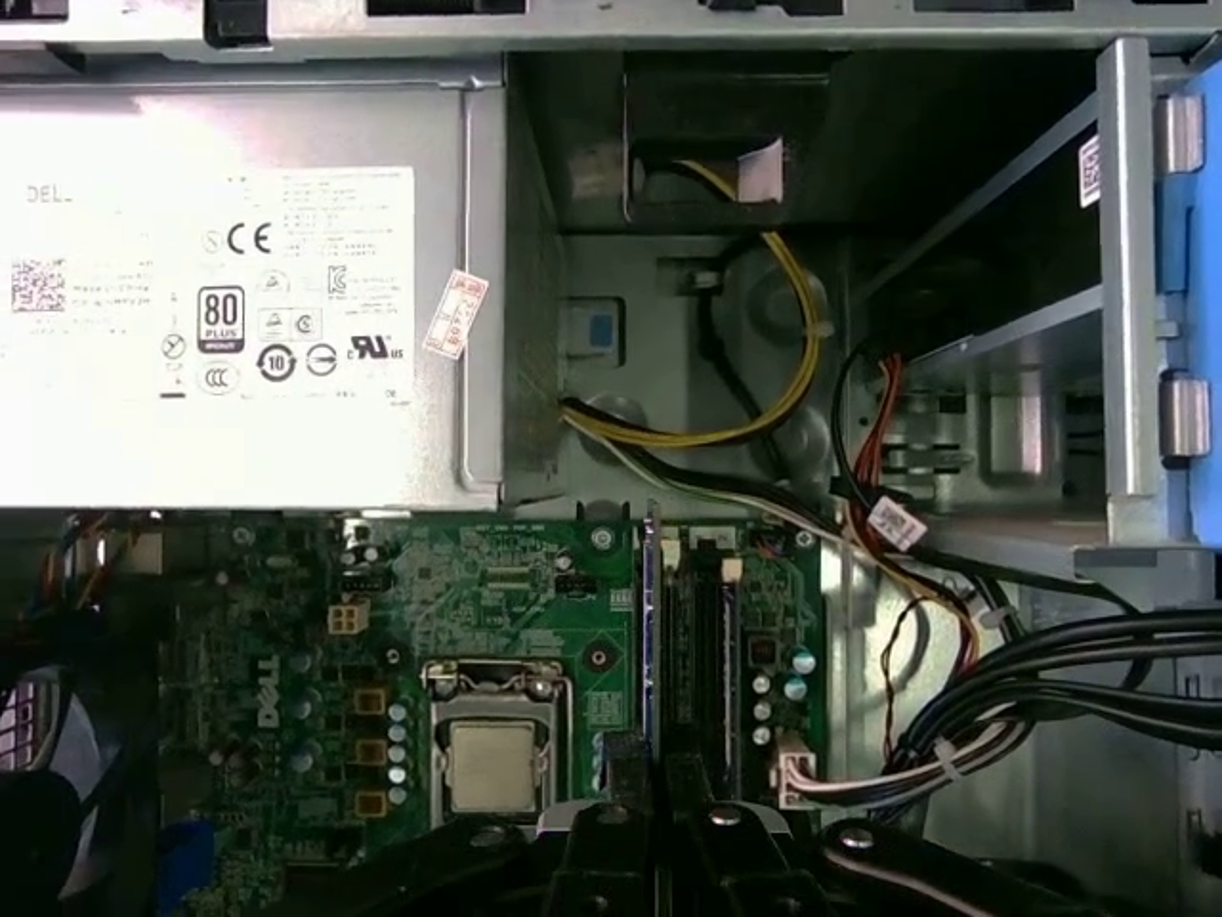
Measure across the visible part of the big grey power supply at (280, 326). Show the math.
True span ~ 7.9 cm
Edges: (280, 67), (280, 507)
Apparent span = 507 - 67 = 440 px
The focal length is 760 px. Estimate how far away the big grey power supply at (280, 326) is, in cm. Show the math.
Depth = focal length * true span / apparent span = 760 * 7.9 / 440 = 13.6 cm
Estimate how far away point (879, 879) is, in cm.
9.2
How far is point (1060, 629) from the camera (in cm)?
20.3
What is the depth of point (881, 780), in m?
0.214
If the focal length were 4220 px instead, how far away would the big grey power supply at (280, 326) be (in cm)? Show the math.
Depth = focal length * true span / apparent span = 4220 * 7.9 / 440 = 75.8 cm
